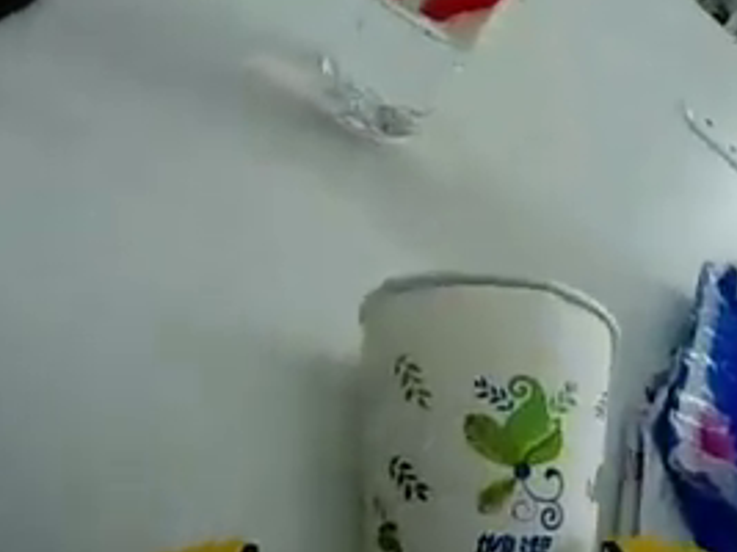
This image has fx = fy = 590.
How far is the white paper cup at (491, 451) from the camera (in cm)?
14.0
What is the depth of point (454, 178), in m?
0.250
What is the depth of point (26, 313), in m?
0.132
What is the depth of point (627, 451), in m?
0.212
